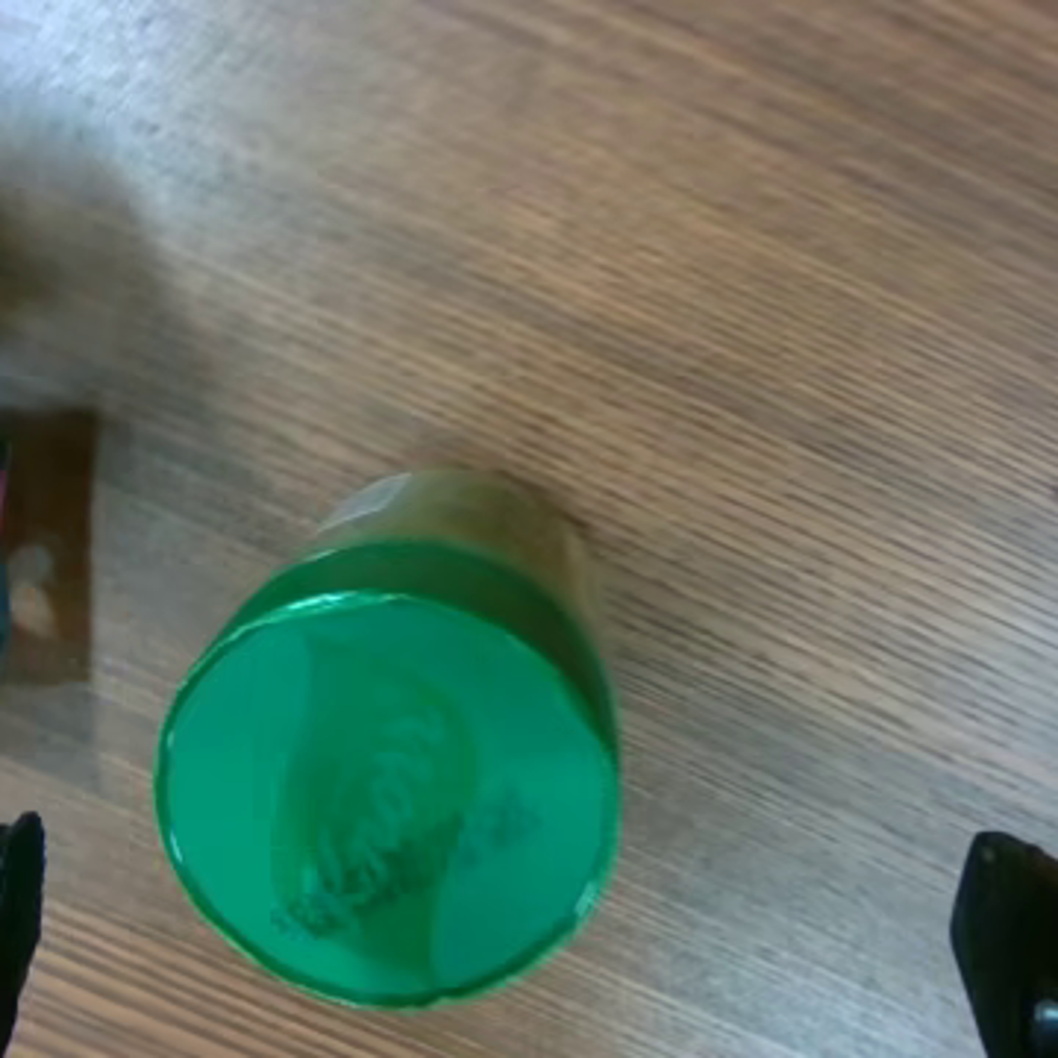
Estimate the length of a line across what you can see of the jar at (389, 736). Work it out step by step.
Actual size ≈ 6.3 cm
Edge pixels: (160, 736), (618, 736)
Apparent size = 618 − 160 = 458 px
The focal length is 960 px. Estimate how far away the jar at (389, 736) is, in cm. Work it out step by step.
Distance from the camera = focal length × actual size / apparent size = 960 × 6.3 / 458 = 13.2 cm
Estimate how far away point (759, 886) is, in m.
0.225
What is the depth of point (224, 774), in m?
0.132
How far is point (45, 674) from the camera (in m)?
0.225
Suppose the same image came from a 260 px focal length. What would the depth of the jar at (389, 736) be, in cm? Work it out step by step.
Distance from the camera = focal length × actual size / apparent size = 260 × 6.3 / 458 = 3.6 cm
